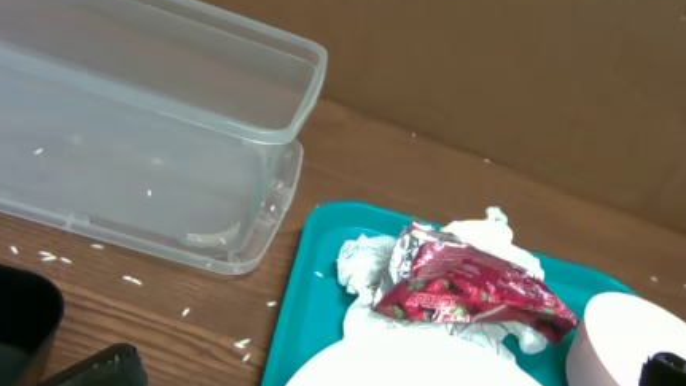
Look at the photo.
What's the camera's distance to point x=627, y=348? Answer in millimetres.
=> About 300 mm.
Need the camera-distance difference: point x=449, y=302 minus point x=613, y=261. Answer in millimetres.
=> About -165 mm.
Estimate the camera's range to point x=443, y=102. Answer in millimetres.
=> About 594 mm.
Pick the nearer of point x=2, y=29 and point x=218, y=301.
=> Point x=218, y=301.
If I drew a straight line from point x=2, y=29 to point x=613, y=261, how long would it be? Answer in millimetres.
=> About 589 mm.
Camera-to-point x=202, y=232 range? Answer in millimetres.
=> About 350 mm.
